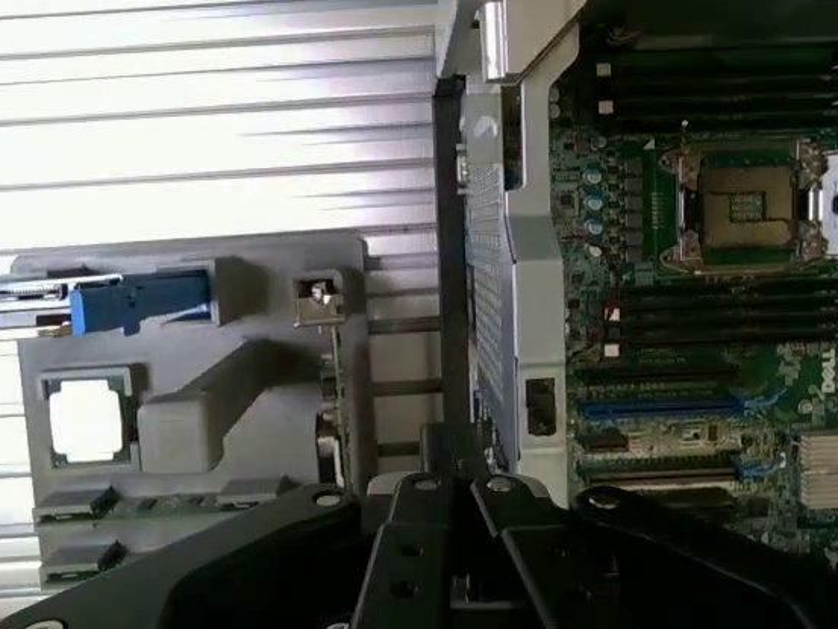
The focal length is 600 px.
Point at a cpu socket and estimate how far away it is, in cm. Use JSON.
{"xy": [746, 196], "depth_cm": 34.6}
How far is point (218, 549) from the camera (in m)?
0.088
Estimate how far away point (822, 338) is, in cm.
35.2
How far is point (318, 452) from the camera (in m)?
0.296
